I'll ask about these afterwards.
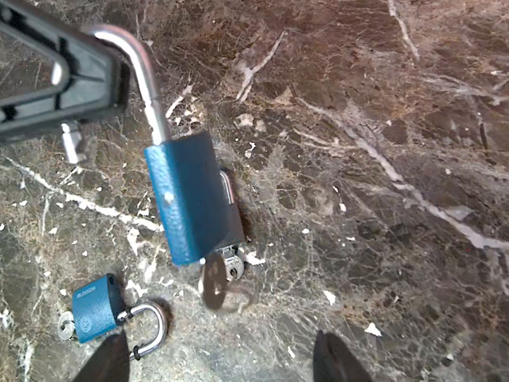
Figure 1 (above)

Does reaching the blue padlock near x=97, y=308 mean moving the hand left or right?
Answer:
Left
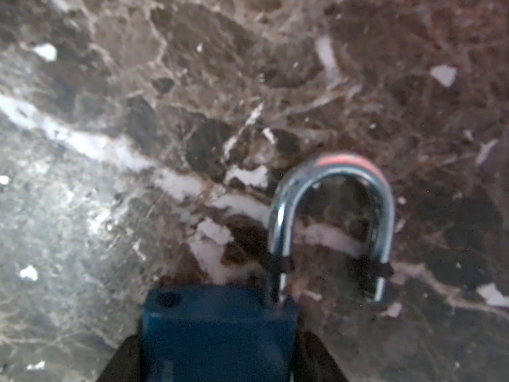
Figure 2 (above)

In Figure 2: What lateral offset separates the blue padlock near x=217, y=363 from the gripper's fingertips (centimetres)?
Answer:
Right by 0.1 centimeters
